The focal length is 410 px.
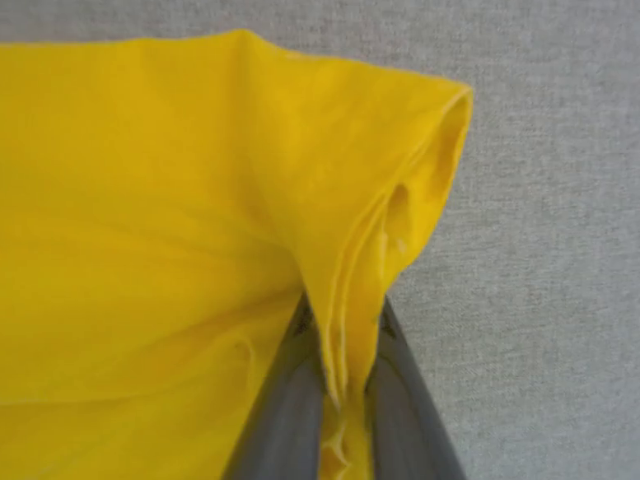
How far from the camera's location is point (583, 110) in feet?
0.455

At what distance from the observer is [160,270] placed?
0.394 ft

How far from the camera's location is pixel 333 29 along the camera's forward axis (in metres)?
0.120

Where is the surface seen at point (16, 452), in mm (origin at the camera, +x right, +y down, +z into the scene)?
(-92, 64, 121)

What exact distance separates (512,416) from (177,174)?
15.4 cm

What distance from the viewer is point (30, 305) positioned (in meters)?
0.116

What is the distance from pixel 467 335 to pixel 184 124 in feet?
0.394

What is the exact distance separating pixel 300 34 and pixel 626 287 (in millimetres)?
155

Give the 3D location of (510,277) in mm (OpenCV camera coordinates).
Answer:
(70, 14, 148)

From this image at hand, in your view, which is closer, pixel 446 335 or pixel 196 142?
pixel 196 142

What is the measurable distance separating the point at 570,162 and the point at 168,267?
0.141 metres

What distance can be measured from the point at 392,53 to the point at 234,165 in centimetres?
6.0

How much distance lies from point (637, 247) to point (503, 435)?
0.298ft

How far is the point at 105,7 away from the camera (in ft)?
0.348

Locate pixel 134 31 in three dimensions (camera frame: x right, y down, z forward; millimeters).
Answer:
(-50, -56, 109)

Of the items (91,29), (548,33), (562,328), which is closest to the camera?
(91,29)

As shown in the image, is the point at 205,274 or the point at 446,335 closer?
the point at 205,274

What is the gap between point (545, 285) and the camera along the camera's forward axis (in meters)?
0.150

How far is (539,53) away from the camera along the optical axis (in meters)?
0.132

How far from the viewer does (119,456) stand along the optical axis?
0.413 ft

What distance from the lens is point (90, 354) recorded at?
11.9 centimetres

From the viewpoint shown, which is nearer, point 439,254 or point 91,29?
point 91,29

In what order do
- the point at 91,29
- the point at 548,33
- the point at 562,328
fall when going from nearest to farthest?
1. the point at 91,29
2. the point at 548,33
3. the point at 562,328
